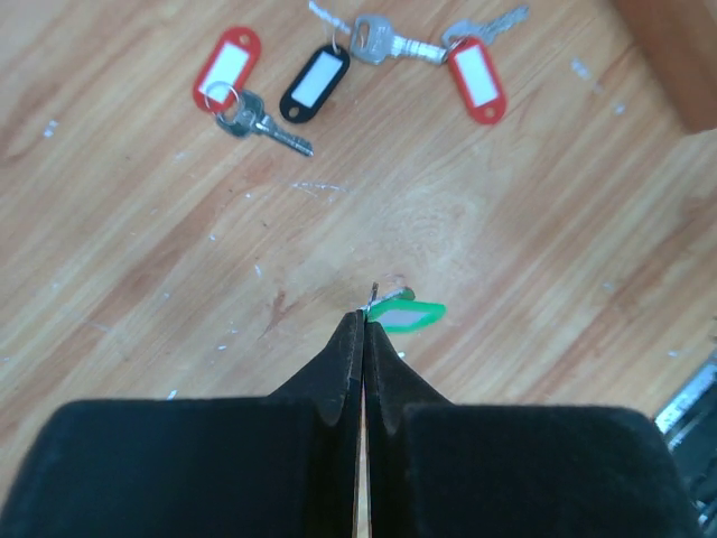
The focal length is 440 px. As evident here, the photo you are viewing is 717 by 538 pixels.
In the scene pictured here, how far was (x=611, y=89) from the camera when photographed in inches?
9.75

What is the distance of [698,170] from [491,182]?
0.415 ft

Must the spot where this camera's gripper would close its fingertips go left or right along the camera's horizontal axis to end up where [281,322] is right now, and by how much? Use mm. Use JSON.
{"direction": "left", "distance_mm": 45}

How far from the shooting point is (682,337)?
10.17 inches

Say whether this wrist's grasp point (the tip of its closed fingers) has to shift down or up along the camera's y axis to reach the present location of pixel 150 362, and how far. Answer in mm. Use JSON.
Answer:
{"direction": "down", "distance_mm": 29}

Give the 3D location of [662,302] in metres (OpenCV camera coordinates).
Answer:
(0.176, 0.017, 0.256)

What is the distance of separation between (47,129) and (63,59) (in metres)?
0.04

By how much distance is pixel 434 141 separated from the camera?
9.46 inches

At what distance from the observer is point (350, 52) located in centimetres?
23.3

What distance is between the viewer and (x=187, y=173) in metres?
0.23

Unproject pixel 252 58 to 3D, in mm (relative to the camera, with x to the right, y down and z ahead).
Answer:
(-59, -112, 228)

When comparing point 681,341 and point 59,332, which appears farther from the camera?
point 681,341

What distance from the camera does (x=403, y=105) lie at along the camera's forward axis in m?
0.24

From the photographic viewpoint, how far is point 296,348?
239 millimetres

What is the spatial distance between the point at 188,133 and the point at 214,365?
124mm

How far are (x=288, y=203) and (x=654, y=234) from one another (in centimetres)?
21.2

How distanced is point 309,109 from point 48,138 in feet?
0.45

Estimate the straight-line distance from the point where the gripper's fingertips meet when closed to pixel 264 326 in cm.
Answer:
10.3

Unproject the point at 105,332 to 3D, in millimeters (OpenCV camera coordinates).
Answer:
(-138, 31, 230)

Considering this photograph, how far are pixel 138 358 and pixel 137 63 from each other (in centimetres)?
15.5

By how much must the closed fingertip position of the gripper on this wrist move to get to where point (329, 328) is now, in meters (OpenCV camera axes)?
(-0.019, 0.012, 0.091)

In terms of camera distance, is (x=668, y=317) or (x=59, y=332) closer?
(x=59, y=332)

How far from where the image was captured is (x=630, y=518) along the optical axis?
2.9cm

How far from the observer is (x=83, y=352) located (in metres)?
0.23

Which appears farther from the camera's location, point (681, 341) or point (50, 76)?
point (681, 341)
